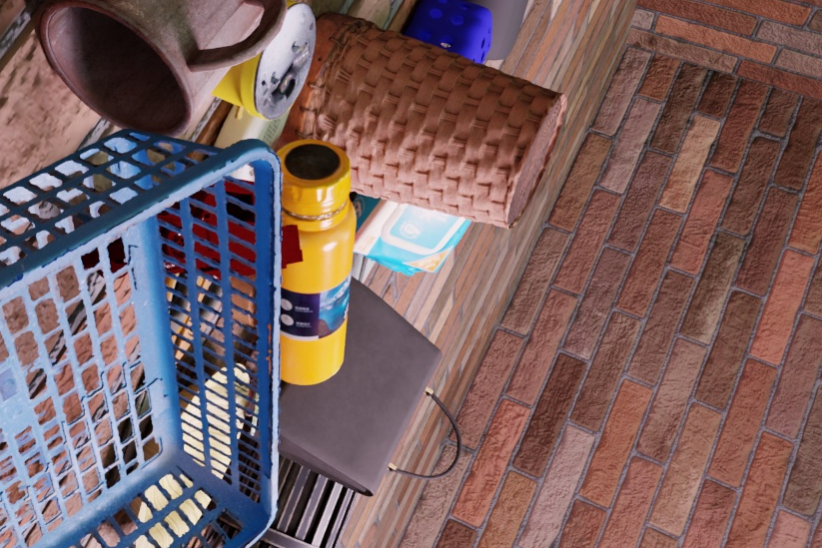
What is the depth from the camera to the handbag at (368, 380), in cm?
91.4
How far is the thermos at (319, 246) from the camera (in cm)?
77.9
